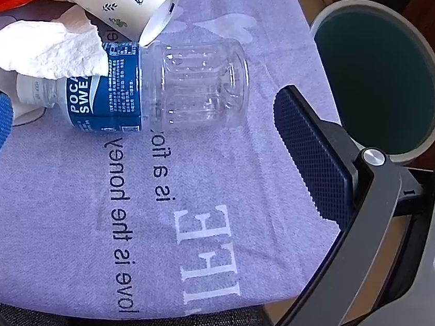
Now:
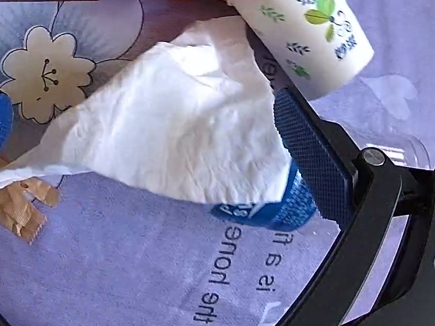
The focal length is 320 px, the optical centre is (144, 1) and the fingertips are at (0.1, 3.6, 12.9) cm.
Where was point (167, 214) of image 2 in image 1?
[62, 151]
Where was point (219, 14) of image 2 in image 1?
[65, 9]
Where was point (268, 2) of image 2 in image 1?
out of view
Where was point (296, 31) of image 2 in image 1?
out of view
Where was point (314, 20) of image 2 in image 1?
out of view
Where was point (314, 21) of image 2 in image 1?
out of view
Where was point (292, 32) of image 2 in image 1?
out of view
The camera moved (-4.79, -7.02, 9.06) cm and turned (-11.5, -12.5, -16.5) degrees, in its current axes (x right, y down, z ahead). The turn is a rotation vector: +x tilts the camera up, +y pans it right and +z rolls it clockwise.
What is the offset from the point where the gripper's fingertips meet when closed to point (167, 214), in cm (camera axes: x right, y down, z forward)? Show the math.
In image 1: (62, 151)
Lens distortion: too large to triangulate
Estimated depth ≈ 15.3 cm
Right of the camera ≈ 1.3 cm
Down from the camera ≈ 12.2 cm
Offset = (right, down, depth) − fingertips = (1.3, 12.2, 15.3) − (0.1, 3.6, 12.9) = (1.2, 8.6, 2.4) cm
Would the fingertips close on that exact spot? no
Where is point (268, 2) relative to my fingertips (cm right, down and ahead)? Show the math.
In image 1: out of view, so can't triangulate
Estimated depth ≈ 15.9 cm
Right of the camera ≈ 6.5 cm
Down from the camera ≈ 0.0 cm
Offset = (right, down, depth) − fingertips = (6.5, 0.0, 15.9) − (0.1, 3.6, 12.9) = (6.4, -3.6, 3.0) cm
Would the fingertips close on that exact spot? no
